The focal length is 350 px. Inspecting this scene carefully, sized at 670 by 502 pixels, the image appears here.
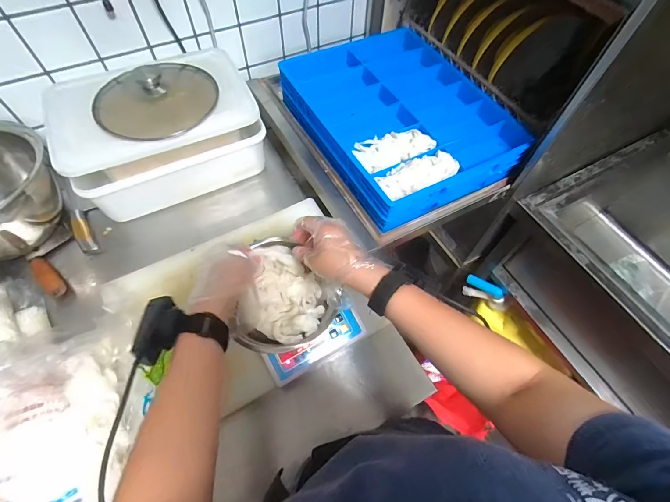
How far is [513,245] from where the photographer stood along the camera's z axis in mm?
869

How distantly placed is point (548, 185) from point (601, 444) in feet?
2.25

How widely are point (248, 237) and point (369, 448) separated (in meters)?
0.50

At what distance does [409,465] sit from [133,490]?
20.8cm

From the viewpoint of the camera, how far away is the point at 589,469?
0.23m

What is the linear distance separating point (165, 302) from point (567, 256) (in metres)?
0.74

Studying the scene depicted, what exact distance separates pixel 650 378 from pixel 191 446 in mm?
817

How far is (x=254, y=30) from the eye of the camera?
0.81 m

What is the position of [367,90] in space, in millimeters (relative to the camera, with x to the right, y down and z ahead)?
(73, -365, 787)

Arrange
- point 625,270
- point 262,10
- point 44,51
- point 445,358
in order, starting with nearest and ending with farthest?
point 445,358 < point 44,51 < point 262,10 < point 625,270

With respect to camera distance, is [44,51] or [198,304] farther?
[44,51]

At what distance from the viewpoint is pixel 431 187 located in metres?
0.61

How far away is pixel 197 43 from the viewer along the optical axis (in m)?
0.76

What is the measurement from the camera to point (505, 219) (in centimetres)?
81.1

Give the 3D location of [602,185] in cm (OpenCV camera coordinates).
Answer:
(87.2, -21.5, 112.7)

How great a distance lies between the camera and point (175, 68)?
757 millimetres

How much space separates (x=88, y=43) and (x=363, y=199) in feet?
2.00

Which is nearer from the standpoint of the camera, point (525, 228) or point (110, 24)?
point (110, 24)

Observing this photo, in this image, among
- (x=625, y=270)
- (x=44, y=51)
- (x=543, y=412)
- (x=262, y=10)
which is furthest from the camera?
(x=625, y=270)

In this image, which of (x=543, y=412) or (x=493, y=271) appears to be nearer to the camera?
(x=543, y=412)

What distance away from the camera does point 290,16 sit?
82.4 centimetres

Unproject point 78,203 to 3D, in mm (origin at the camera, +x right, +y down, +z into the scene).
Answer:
(-550, -103, 741)

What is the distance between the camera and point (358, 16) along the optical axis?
0.90 m
